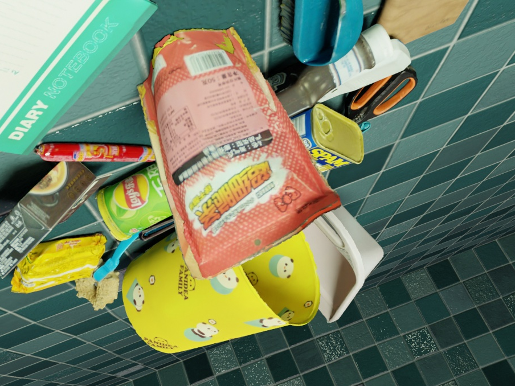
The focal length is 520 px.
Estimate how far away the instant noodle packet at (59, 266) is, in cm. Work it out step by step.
Endpoints: (13, 274), (105, 249)
True size: about 14.1 cm
Apparent size = sqrt((105 - 13)^2 + (274 - 249)^2) = 95 px
Distance = focal length * true size / apparent size = 520 * 14.1 / 95 = 77.2 cm
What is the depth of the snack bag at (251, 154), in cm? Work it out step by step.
Endpoints: (158, 41), (283, 241)
True size: about 19.9 cm
Apparent size = sqrt((283 - 158)^2 + (241 - 41)^2) = 236 px
Distance = focal length * true size / apparent size = 520 * 19.9 / 236 = 43.8 cm
